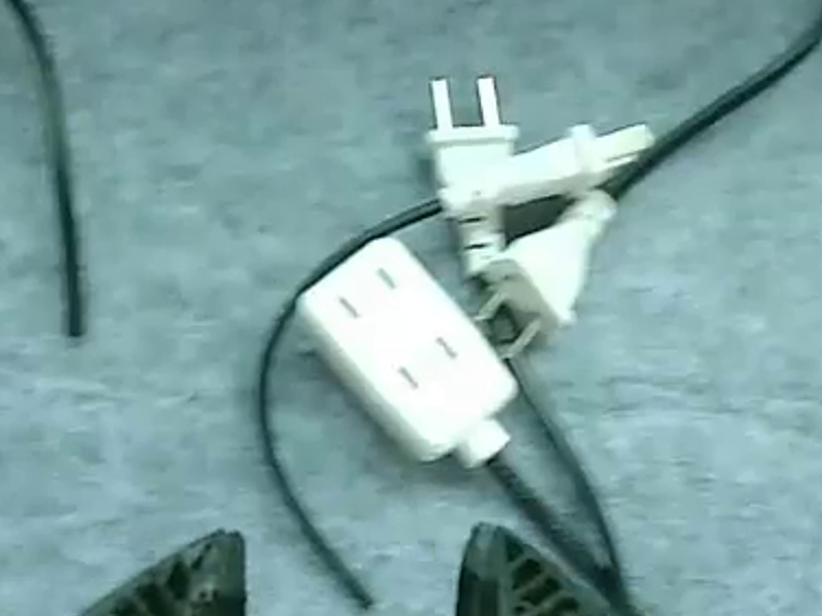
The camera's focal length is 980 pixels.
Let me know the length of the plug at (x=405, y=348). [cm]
It measures roughly 5.8 centimetres.
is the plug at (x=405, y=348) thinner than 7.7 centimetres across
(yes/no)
Yes.
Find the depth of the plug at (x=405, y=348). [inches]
9.1 inches.
